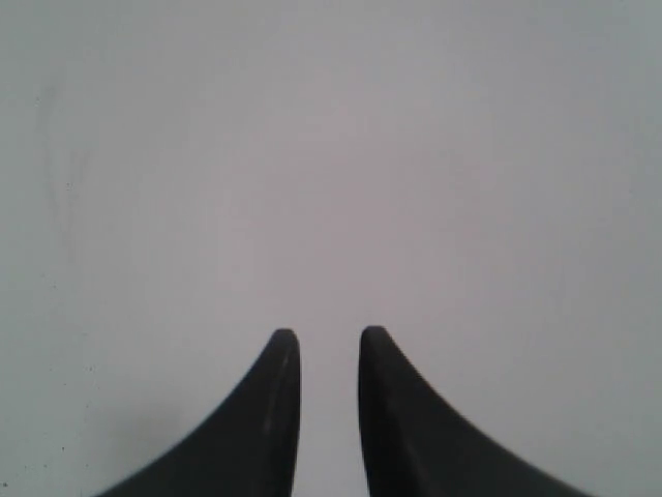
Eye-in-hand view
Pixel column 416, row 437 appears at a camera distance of 7 centimeters.
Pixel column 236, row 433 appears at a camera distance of 8 centimeters.
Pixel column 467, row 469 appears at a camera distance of 6 centimeters.
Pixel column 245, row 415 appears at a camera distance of 8 centimeters.
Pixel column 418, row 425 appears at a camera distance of 8 centimeters.
